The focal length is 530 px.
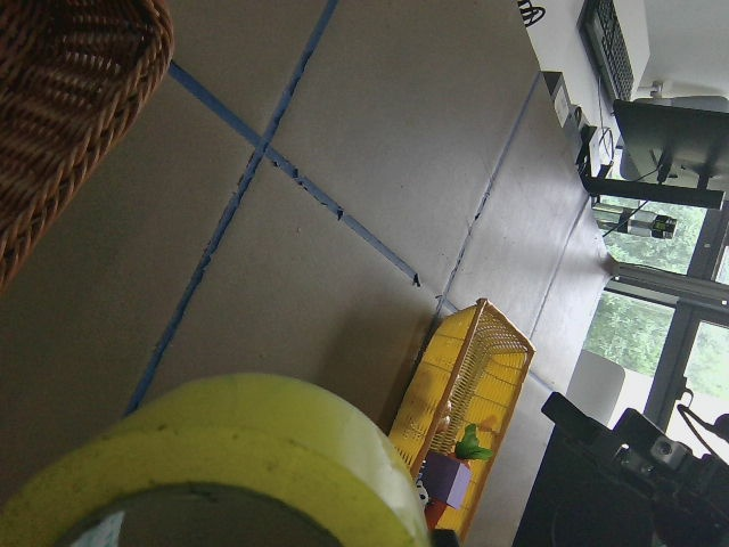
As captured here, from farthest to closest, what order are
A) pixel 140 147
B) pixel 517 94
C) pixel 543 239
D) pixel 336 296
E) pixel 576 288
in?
pixel 576 288, pixel 543 239, pixel 517 94, pixel 336 296, pixel 140 147

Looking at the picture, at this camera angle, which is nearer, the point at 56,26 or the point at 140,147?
the point at 56,26

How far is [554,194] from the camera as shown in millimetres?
1009

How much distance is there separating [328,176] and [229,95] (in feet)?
0.449

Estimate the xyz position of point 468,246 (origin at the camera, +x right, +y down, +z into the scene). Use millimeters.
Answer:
(156, -45, 795)

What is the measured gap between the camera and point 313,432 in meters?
0.115

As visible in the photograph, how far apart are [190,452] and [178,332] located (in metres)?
0.351

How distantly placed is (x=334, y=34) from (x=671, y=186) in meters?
1.024

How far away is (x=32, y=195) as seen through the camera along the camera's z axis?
27.2 cm

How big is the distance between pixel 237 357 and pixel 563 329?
970 millimetres

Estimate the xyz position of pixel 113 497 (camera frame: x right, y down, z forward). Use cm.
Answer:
(-5.1, 4.5, 10.8)

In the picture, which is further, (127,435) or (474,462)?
(474,462)

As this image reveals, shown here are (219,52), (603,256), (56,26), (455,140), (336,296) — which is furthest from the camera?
(603,256)

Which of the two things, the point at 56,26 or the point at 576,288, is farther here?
the point at 576,288

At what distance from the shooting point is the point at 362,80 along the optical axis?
533mm

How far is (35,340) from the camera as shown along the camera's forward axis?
353 mm

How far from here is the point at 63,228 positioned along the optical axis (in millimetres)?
349

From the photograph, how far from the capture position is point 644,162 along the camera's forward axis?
1222mm

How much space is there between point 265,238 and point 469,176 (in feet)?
1.212

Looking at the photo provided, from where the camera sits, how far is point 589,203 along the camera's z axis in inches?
46.71

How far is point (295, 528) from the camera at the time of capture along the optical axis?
0.118 meters

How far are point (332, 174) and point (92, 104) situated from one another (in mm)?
268

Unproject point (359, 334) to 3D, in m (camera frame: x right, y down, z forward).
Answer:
(-0.007, 0.069, 0.634)
